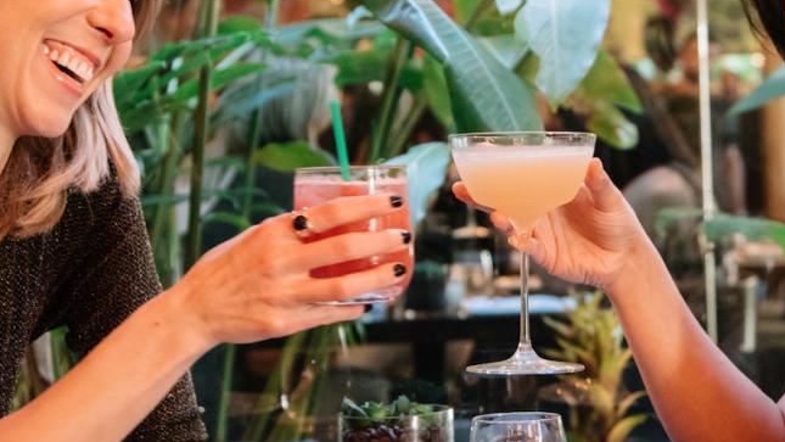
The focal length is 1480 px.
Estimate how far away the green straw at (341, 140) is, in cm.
152.1
